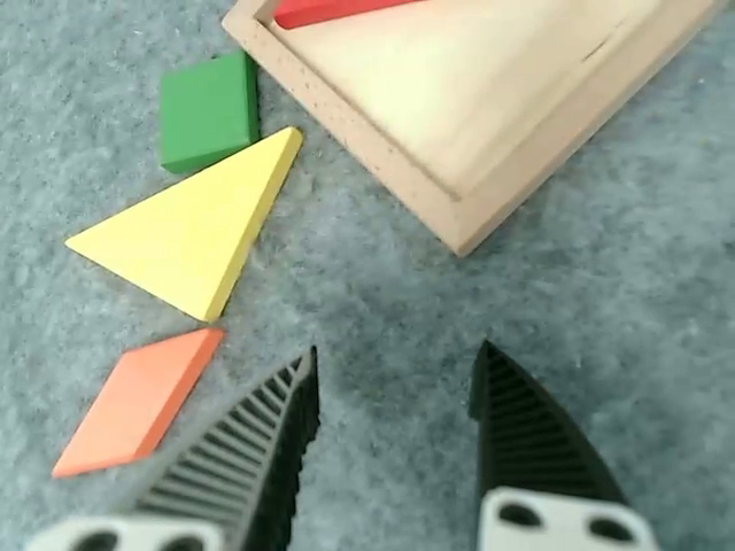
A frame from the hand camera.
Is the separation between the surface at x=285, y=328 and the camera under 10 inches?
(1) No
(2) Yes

(2)

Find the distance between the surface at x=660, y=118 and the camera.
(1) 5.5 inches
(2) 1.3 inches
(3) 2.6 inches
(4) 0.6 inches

(1)

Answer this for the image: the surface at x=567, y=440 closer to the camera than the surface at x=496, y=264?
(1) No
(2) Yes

(2)

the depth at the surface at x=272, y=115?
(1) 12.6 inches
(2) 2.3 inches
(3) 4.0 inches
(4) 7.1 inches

(4)

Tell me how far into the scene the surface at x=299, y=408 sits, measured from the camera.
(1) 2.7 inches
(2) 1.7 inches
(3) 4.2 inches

(3)

